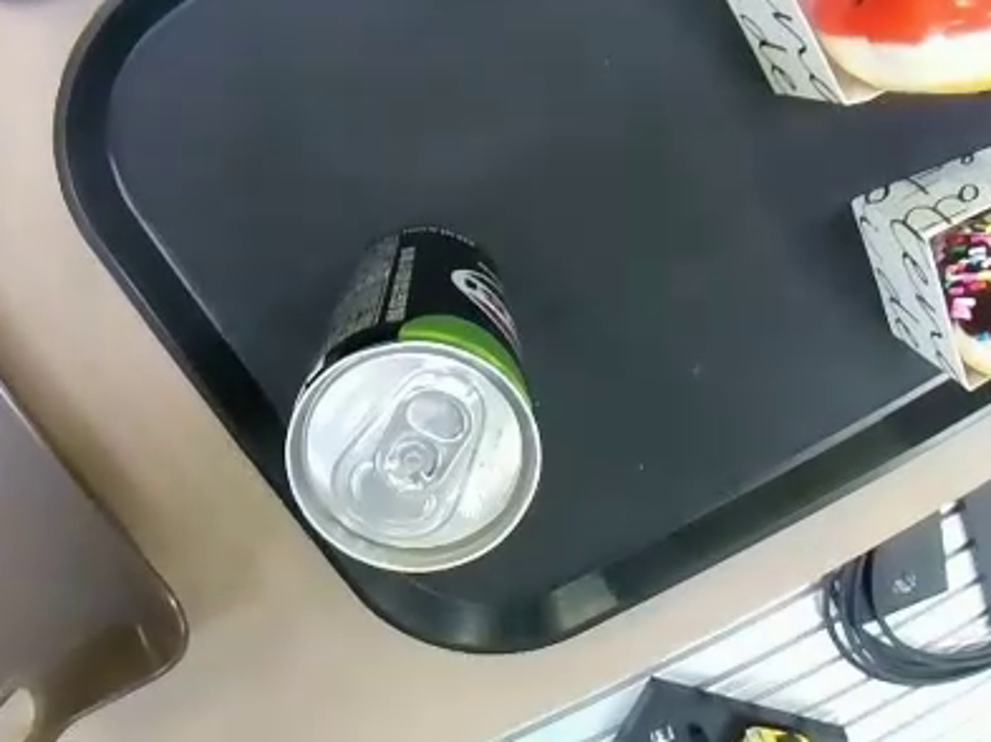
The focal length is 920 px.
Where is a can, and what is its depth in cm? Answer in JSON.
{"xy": [409, 442], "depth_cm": 17.8}
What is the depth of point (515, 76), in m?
0.25
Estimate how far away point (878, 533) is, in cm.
32.8
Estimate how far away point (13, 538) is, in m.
0.32
